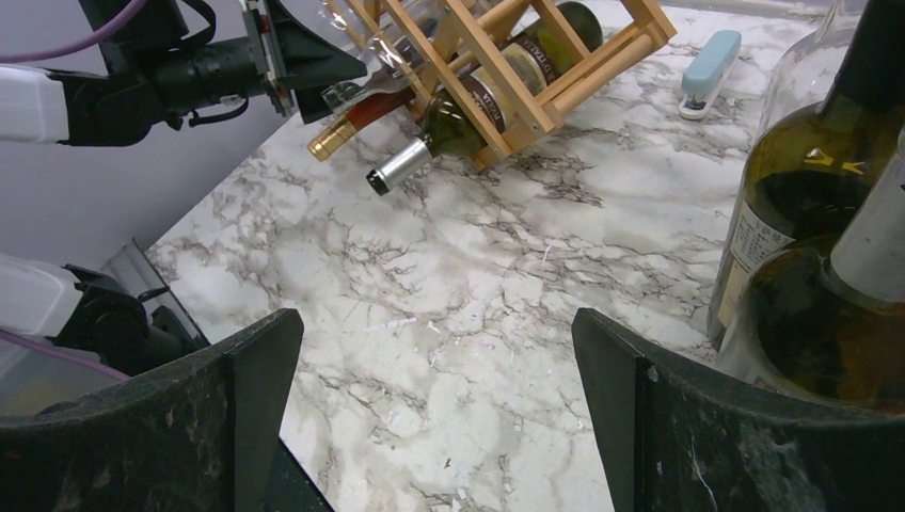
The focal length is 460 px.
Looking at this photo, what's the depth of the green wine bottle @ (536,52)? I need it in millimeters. 467 millimeters.
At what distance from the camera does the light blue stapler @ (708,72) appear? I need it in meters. 0.457 meters.
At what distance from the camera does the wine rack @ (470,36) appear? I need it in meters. 0.325 meters.
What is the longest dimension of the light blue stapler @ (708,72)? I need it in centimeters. 10.6 centimeters.
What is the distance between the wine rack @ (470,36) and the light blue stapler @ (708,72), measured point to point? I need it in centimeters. 27.7 centimeters.
